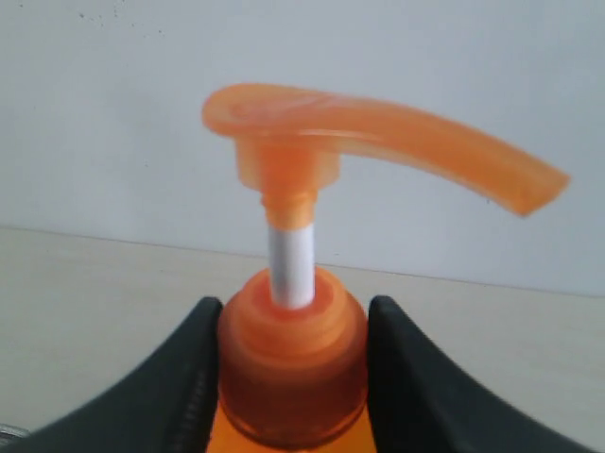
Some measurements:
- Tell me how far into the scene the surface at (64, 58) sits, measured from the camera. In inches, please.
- approximately 19.4 in
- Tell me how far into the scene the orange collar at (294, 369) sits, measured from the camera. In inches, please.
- approximately 3.6 in
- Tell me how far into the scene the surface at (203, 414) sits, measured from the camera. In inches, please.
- approximately 3.6 in
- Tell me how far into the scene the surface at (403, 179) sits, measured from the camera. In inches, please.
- approximately 18.7 in
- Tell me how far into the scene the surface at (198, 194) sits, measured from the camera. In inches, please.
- approximately 21.4 in
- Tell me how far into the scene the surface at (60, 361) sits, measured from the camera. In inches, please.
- approximately 16.6 in
